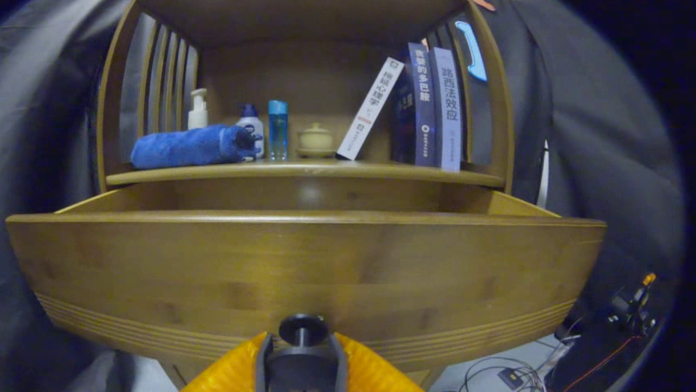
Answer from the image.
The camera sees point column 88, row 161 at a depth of 46.2 centimetres.
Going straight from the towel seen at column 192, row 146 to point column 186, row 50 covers 37.5 centimetres.
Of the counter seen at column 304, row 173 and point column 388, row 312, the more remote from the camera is the counter seen at column 304, row 173.
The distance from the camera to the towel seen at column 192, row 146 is 30.3 centimetres.
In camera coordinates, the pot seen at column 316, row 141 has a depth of 51.5 centimetres.
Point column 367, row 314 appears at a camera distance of 13.5 centimetres.
